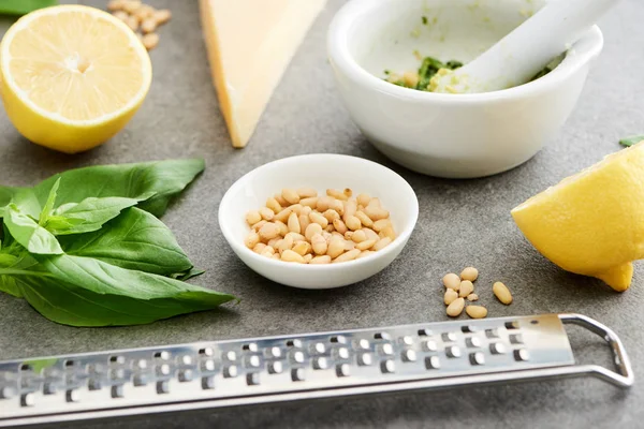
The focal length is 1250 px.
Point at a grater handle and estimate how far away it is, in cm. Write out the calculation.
Location: (614, 345)
Edges: (574, 313), (629, 386)
Span in the image = √((629 − 574)² + (386 − 313)²) = 91 px
Actual span ≈ 3.3 cm
Distance = focal length × actual span ÷ span in the image = 1250 × 3.3 ÷ 91 = 45.3 cm
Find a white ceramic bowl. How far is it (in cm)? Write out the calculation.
Location: (318, 180)
Edges: (219, 219), (416, 208)
Span in the image = √((416 − 219)² + (219 − 208)²) = 197 px
Actual span ≈ 8.3 cm
Distance = focal length × actual span ÷ span in the image = 1250 × 8.3 ÷ 197 = 52.7 cm
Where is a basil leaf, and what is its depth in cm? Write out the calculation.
Location: (107, 293)
Edges: (0, 274), (232, 299)
Span in the image = √((232 − 0)² + (299 − 274)²) = 233 px
Actual span ≈ 9.0 cm
Distance = focal length × actual span ÷ span in the image = 1250 × 9.0 ÷ 233 = 48.3 cm
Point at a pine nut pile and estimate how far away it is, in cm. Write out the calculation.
Location: (319, 226)
Edges: (251, 228), (393, 225)
Span in the image = √((393 − 251)² + (228 − 225)²) = 142 px
Actual span ≈ 5.8 cm
Distance = focal length × actual span ÷ span in the image = 1250 × 5.8 ÷ 142 = 51.1 cm
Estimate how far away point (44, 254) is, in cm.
46.8
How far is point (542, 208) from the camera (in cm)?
47.7
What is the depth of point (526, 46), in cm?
53.7
